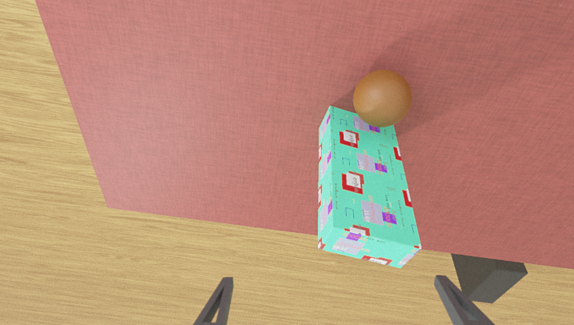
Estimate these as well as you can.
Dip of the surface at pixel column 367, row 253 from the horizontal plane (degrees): 0
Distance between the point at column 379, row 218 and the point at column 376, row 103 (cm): 11
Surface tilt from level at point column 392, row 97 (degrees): 37
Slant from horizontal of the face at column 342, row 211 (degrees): 90
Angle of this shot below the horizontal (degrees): 46
